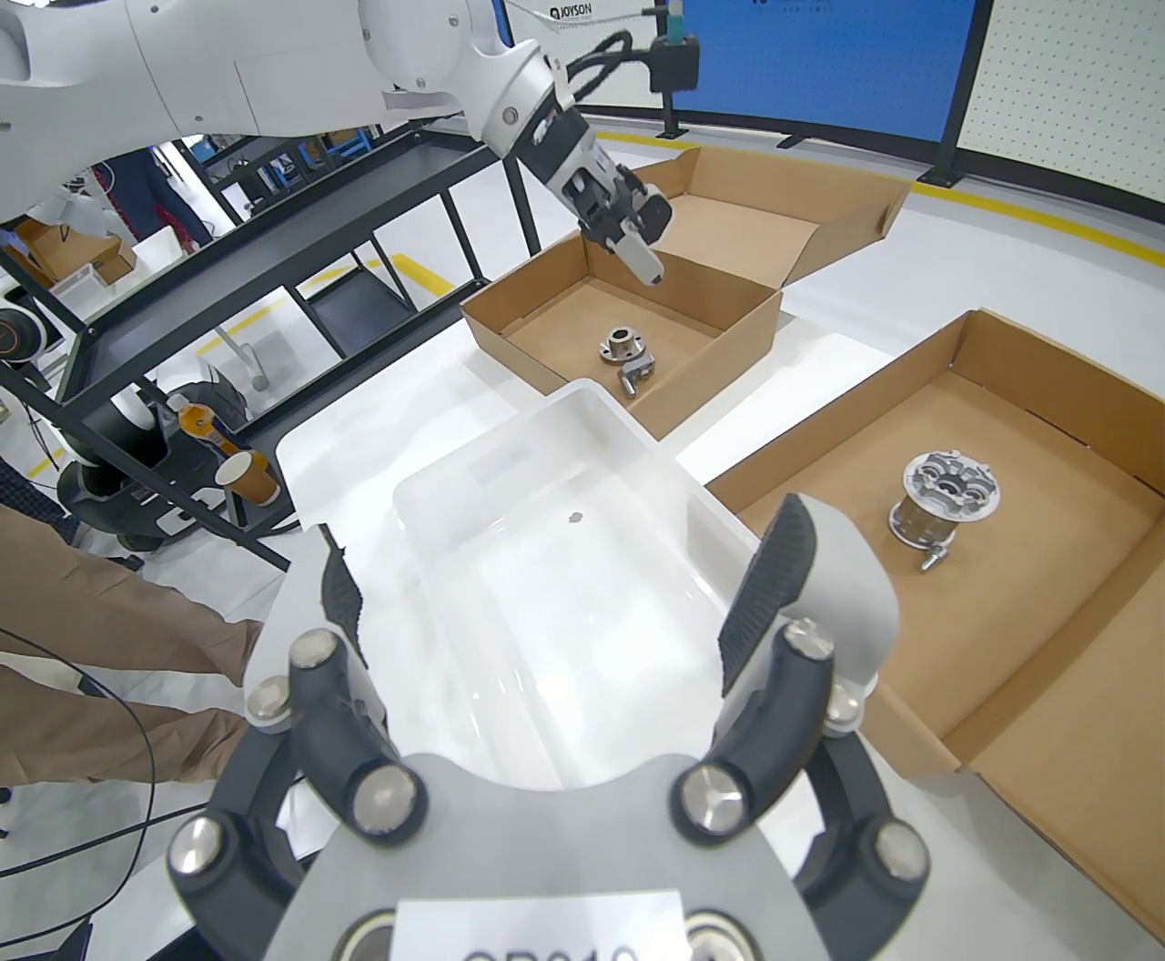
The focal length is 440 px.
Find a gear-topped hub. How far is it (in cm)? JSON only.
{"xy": [947, 498], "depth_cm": 28.4}
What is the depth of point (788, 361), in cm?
46.8
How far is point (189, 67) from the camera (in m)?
0.241
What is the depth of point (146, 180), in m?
2.119
